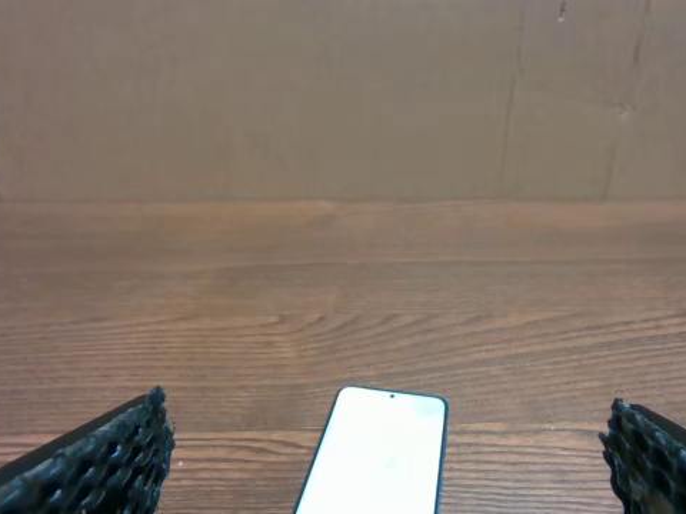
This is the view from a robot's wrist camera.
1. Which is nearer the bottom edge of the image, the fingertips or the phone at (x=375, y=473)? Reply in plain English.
The phone at (x=375, y=473) is nearer the bottom of the image than the fingertips.
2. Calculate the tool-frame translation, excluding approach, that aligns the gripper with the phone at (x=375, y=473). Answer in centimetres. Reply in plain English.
Aligning the claw with the phone at (x=375, y=473) in the gripper's frame takes 1.0 cm left and 15.4 cm down.
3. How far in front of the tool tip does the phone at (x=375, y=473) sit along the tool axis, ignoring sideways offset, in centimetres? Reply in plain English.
Depth-wise, along the approach, the phone at (x=375, y=473) lies in front of the fingers by 11.2 cm.
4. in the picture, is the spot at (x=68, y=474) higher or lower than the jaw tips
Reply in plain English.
The spot at (x=68, y=474) is lower in the picture.
